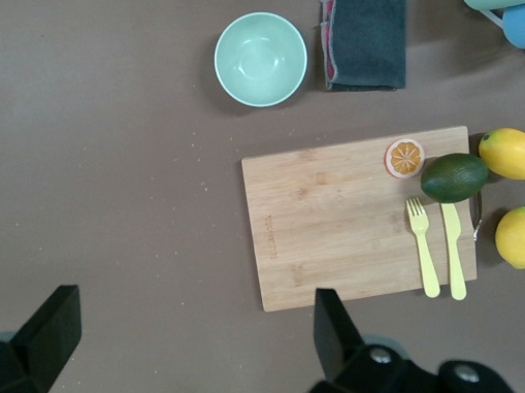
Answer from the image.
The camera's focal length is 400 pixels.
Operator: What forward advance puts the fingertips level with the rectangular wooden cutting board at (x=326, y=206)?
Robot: The rectangular wooden cutting board at (x=326, y=206): 41.4cm.
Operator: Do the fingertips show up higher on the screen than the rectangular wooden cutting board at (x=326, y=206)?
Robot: No.
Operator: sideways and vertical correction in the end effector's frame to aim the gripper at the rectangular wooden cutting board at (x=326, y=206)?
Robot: It's 16.0cm right and 6.9cm down in the gripper's frame.
